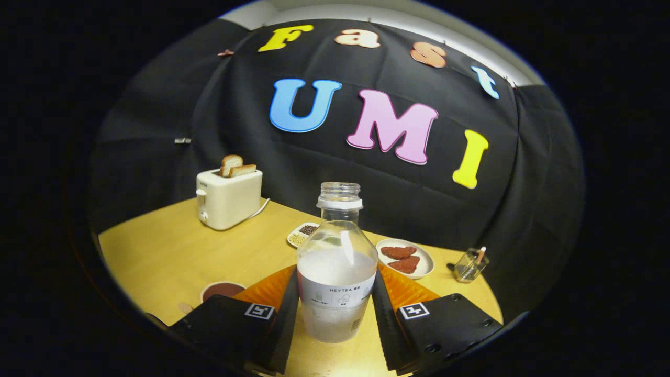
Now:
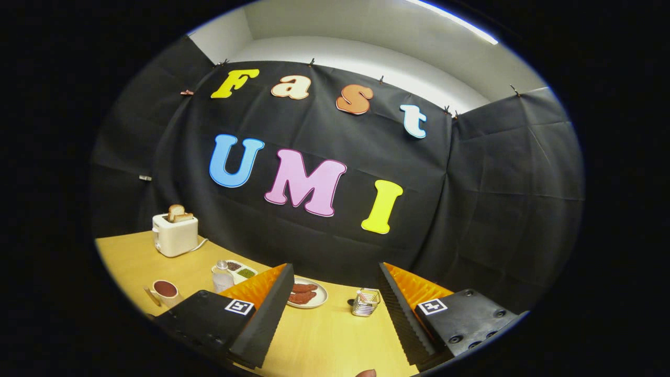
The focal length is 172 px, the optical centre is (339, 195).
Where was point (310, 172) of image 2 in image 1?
[400, 114]
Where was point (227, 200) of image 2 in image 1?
[296, 148]
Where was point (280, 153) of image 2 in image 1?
[363, 93]
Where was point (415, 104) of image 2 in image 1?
[482, 68]
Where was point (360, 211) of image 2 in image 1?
[452, 161]
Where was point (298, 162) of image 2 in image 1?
[385, 103]
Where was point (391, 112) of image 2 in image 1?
[465, 70]
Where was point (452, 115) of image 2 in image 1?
[512, 85]
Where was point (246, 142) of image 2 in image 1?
[317, 84]
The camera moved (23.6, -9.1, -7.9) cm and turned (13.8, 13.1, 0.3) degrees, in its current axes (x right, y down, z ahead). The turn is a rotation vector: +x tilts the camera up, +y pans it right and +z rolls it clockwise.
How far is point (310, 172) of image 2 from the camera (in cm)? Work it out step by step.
Same point in image 1: (400, 114)
Lens distortion: too large to triangulate
Depth ≈ 79.3 cm
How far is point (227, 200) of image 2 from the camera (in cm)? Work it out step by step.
Same point in image 1: (296, 148)
Lens distortion: too large to triangulate
Depth ≈ 75.4 cm
